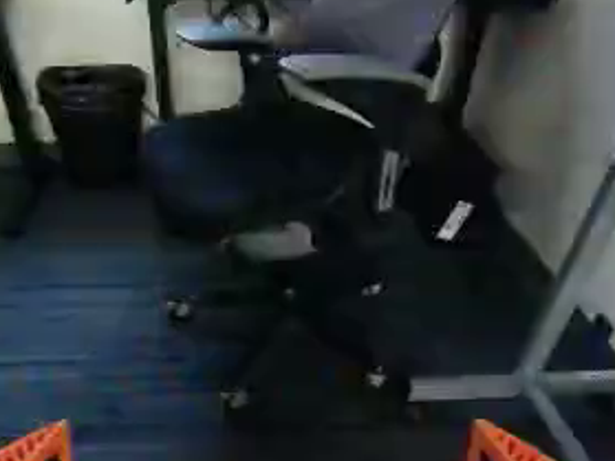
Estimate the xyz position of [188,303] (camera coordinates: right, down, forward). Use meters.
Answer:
(-0.354, 0.215, 1.510)

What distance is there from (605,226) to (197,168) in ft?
2.561

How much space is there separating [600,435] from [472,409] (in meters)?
0.294

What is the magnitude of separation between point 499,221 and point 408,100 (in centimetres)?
121.7

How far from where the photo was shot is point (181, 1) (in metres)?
2.012

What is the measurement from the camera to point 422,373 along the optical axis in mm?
1392

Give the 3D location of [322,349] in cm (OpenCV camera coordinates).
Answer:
(4.0, 33.1, 143.4)

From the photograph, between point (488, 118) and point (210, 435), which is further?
point (488, 118)

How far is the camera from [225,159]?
112.5cm

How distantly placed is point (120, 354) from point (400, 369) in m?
0.755

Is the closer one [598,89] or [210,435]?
[210,435]

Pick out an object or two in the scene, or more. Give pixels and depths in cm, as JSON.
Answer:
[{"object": "bin", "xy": [95, 115], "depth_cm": 197.5}]

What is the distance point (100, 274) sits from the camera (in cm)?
164.8

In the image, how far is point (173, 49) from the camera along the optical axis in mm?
2123

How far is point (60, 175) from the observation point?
219.9cm

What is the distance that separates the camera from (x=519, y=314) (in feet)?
5.398

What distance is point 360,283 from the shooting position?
167.0 cm

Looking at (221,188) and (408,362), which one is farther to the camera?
(408,362)
